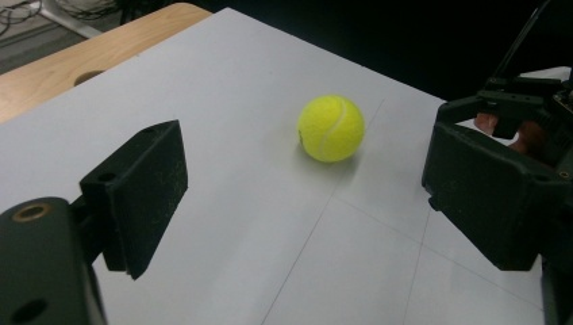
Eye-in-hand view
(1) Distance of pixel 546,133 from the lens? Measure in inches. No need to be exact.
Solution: I'd say 10 inches.
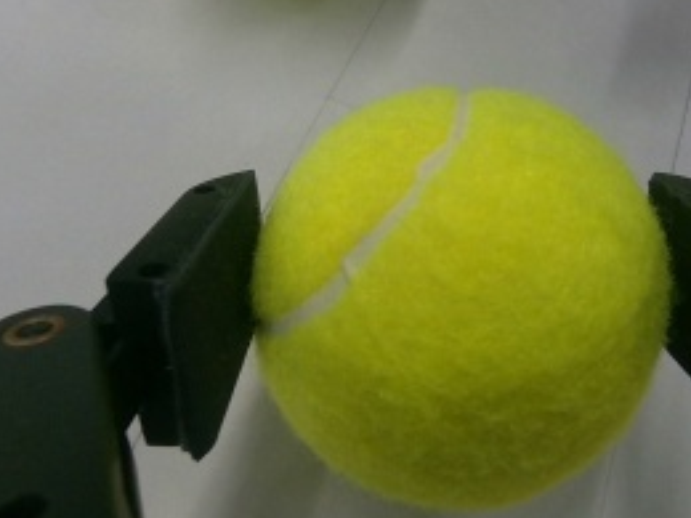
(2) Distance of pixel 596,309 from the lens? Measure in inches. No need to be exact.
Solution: I'd say 3 inches.
